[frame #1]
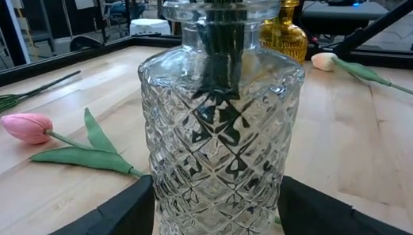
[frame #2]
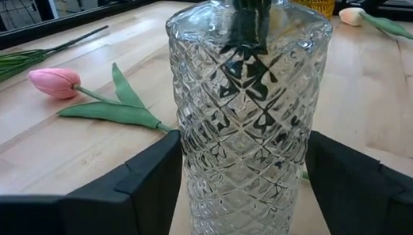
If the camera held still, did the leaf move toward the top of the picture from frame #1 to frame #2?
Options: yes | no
yes
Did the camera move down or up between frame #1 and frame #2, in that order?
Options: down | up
down
